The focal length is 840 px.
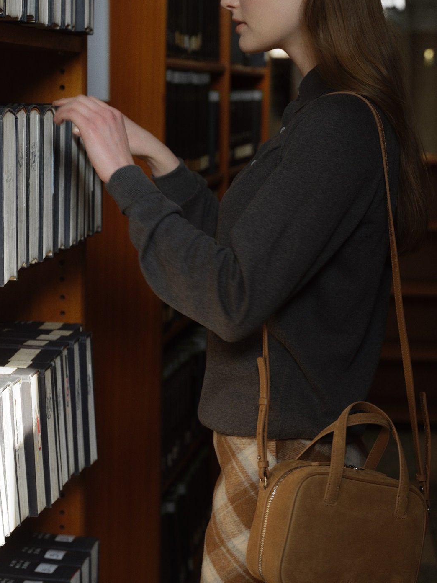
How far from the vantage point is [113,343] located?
2.14 metres

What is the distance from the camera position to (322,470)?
108 centimetres

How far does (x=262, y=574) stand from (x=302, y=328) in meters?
0.33

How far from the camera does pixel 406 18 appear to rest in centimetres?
564

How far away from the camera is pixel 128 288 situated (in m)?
2.10

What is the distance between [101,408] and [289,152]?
1.26m

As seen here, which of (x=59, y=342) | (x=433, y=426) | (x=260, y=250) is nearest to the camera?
(x=260, y=250)

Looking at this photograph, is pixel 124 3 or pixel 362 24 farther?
pixel 124 3

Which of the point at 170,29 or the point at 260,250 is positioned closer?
the point at 260,250

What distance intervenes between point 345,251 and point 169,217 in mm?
252

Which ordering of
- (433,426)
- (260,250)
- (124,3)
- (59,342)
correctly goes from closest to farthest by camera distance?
(260,250) → (59,342) → (124,3) → (433,426)

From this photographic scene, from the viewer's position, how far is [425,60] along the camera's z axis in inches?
226

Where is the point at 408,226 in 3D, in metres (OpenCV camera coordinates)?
(0.29, -0.10, 1.25)

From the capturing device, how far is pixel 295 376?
46.7 inches

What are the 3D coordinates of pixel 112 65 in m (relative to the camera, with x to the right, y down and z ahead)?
(-0.26, -0.55, 2.04)

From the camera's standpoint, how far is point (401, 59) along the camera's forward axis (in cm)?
124

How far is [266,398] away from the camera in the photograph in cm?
114

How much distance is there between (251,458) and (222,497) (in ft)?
0.29

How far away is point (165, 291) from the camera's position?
114cm

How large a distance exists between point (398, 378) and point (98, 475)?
6.99ft

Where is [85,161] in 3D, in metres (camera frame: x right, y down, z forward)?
(-0.23, -0.22, 1.42)

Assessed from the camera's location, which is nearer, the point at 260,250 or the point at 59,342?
the point at 260,250

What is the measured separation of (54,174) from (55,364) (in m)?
0.30
